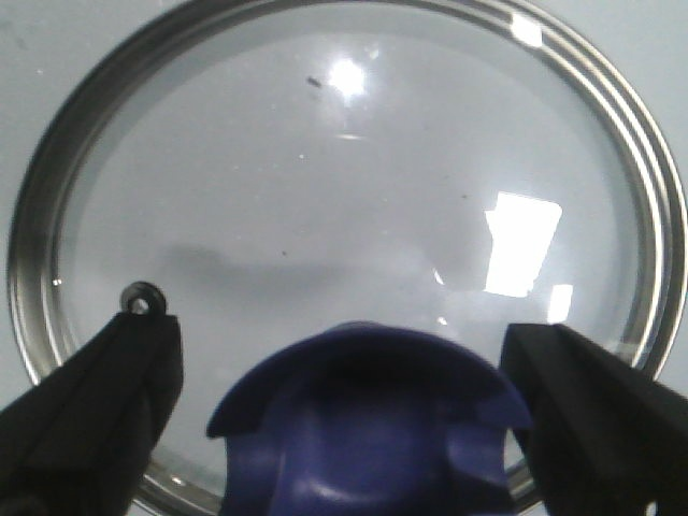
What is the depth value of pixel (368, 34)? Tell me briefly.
0.123 m from the camera.

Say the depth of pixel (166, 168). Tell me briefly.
0.132 m or so.

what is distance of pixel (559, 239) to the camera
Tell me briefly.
Roughly 0.145 m.

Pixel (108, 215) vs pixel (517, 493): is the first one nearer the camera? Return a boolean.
True

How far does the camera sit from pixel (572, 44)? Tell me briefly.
Approximately 0.125 m.

